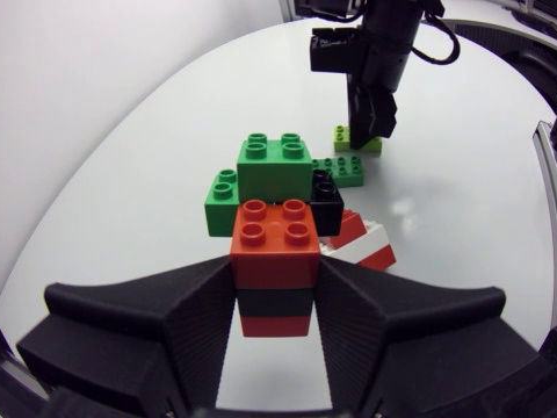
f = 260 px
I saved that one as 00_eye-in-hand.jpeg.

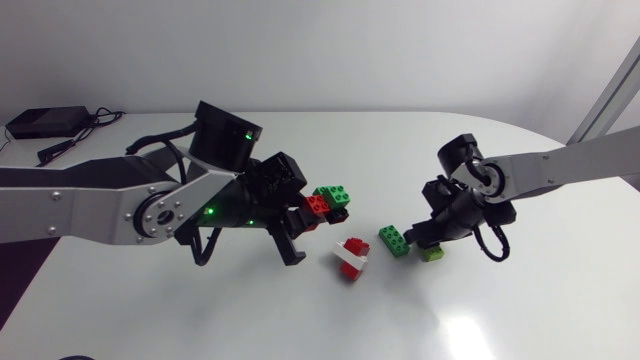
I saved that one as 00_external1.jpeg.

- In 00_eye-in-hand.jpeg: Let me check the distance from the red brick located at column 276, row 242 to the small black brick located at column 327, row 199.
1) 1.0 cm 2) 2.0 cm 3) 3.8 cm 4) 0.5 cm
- 3
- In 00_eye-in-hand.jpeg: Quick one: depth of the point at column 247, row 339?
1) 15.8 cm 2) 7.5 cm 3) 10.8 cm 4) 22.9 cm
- 4
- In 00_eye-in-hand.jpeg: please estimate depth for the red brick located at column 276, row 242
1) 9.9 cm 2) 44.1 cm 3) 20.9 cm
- 1
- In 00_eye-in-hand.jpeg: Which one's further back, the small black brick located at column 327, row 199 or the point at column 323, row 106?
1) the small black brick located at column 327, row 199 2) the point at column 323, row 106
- 2
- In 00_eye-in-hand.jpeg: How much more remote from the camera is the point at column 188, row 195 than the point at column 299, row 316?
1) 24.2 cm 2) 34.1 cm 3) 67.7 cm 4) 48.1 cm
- 1
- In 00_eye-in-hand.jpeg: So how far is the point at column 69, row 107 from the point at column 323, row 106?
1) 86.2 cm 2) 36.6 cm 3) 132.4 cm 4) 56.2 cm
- 4
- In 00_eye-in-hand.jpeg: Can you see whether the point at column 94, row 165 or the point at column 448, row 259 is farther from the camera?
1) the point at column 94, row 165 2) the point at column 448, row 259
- 1
